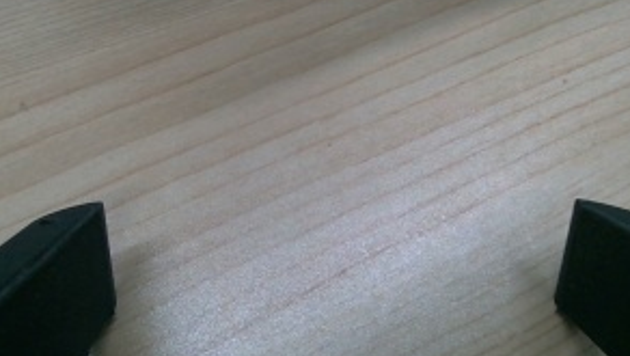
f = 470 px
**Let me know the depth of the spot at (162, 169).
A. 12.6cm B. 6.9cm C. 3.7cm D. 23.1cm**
A. 12.6cm

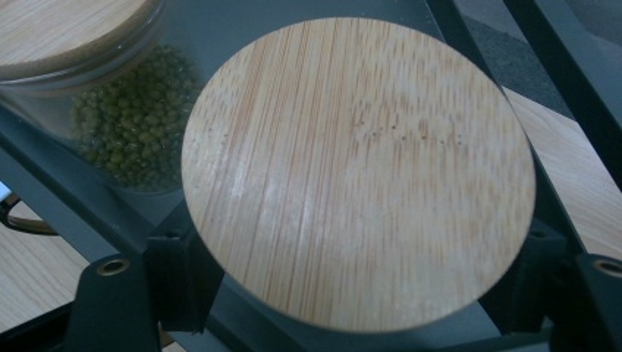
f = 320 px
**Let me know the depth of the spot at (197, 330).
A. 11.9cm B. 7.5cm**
B. 7.5cm

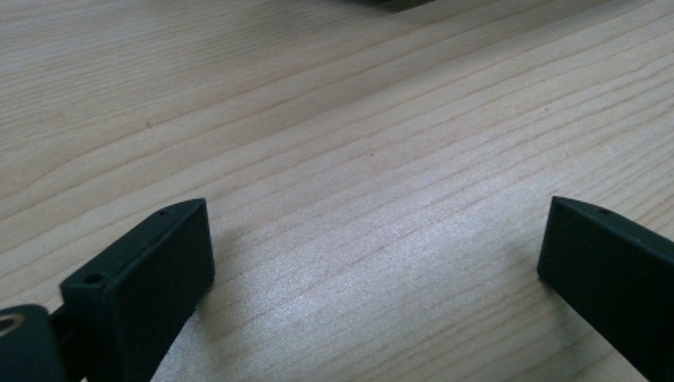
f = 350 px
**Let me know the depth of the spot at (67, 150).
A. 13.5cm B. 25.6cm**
A. 13.5cm

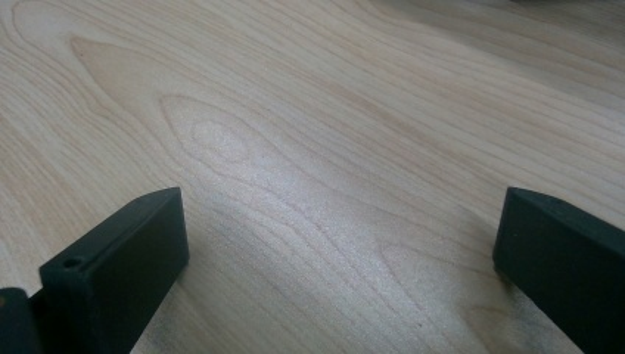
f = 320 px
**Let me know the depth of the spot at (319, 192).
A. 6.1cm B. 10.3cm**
B. 10.3cm

